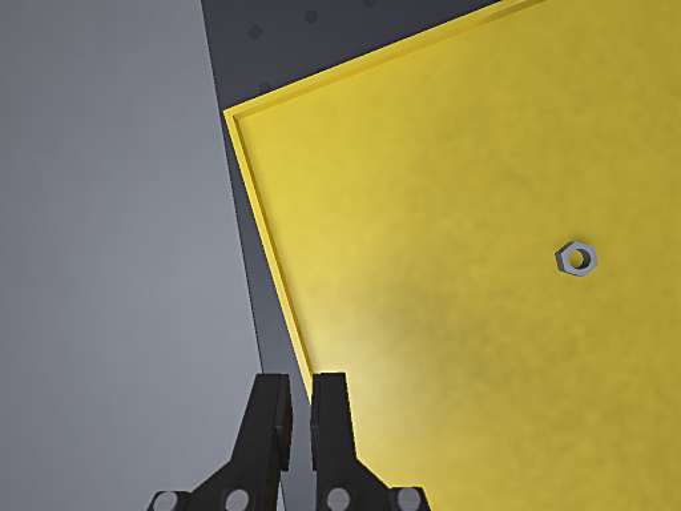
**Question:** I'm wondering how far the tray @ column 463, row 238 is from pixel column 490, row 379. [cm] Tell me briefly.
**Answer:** It's about 7.9 cm.

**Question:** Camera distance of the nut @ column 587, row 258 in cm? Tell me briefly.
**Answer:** 19.8 cm or so.

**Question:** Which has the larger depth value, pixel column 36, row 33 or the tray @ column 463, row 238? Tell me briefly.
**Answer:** The farther one is pixel column 36, row 33.

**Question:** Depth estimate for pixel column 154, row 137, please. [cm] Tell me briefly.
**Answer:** Pixel column 154, row 137 sits about 93.0 cm away.

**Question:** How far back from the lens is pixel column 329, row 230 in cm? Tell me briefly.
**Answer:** Close to 22.4 cm.

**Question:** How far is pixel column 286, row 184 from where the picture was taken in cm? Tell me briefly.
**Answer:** 22.8 cm or so.

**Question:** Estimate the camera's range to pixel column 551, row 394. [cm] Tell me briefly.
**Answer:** The camera is 20.4 cm from pixel column 551, row 394.

